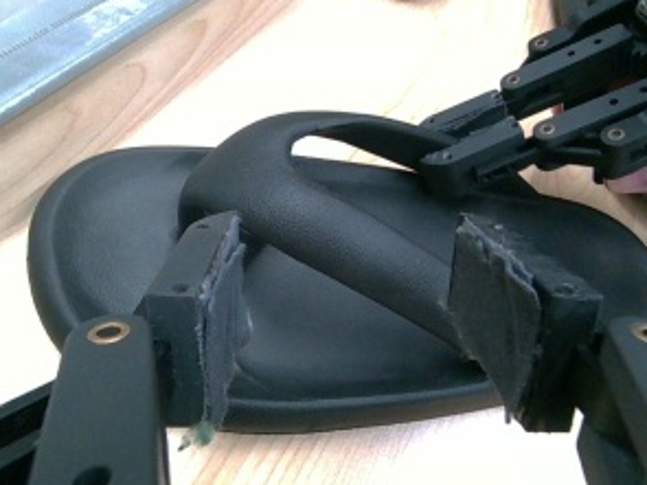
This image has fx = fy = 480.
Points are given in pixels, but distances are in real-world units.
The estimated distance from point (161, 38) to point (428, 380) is twenty-one centimetres.
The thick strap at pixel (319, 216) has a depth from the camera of fifteen centimetres.
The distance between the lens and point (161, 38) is twenty-four centimetres.
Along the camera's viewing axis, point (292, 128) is seventeen centimetres out.
